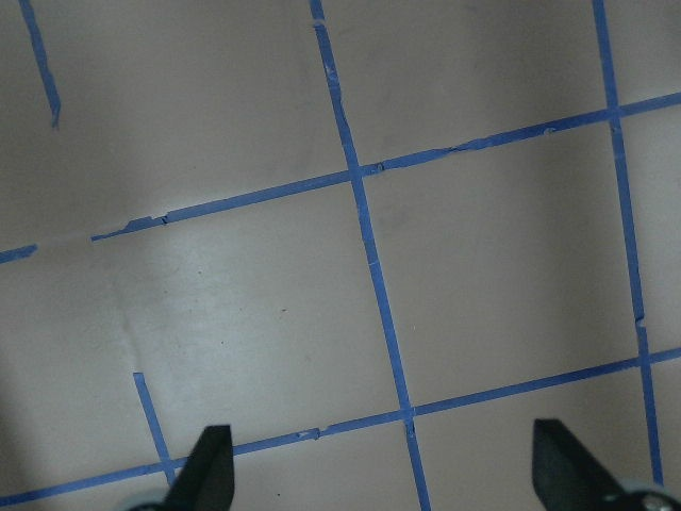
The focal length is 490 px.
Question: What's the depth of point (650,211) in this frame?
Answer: 45.9 centimeters

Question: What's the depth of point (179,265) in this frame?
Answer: 46.3 centimeters

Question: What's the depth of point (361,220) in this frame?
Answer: 45.8 centimeters

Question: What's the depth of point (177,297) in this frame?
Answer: 46.9 centimeters

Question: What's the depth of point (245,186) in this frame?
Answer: 45.1 centimeters

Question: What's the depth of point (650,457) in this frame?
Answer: 50.4 centimeters

